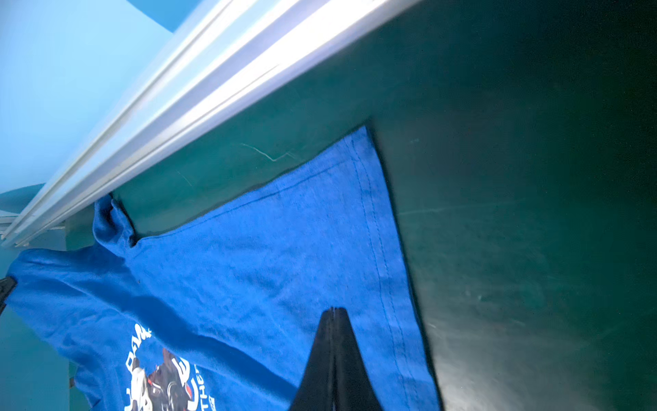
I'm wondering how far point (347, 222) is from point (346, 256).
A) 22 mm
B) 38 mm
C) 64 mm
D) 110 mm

A) 22 mm

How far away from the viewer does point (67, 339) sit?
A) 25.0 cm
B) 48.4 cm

B) 48.4 cm

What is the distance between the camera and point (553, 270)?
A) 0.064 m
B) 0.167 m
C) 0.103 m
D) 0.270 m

C) 0.103 m

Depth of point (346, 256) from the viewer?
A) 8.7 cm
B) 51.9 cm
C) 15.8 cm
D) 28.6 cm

C) 15.8 cm

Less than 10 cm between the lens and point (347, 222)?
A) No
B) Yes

A) No

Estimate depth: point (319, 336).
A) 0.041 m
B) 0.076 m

B) 0.076 m

